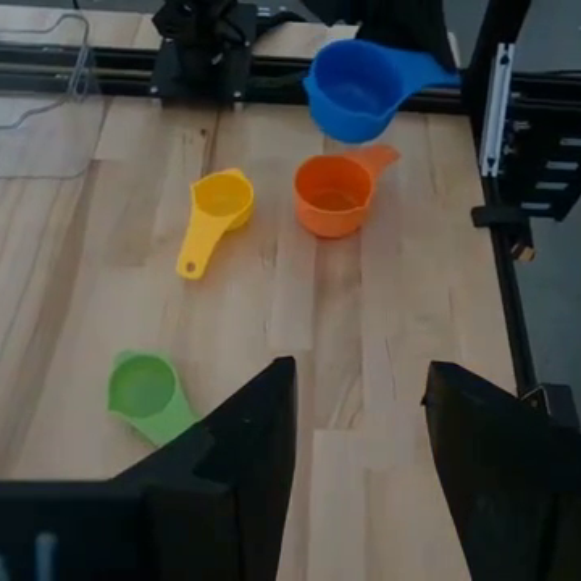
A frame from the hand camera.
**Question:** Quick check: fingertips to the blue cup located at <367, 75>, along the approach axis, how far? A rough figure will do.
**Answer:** The axial distance from the jaws to the blue cup located at <367, 75> is 40 centimetres.

